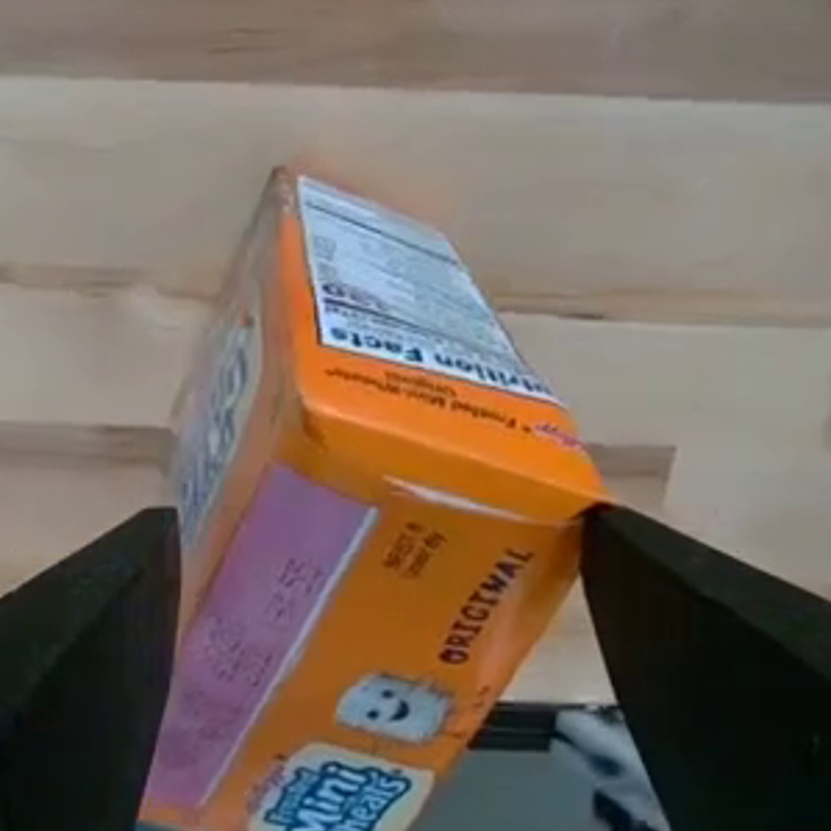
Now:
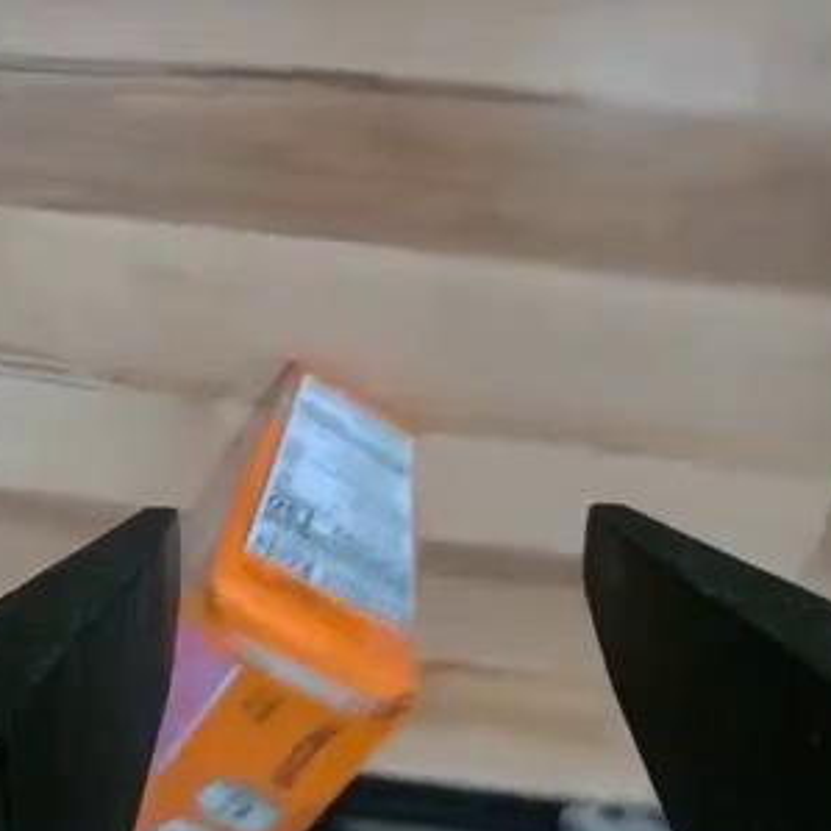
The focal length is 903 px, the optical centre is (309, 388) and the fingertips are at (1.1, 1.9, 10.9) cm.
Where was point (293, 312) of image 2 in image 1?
[205, 171]
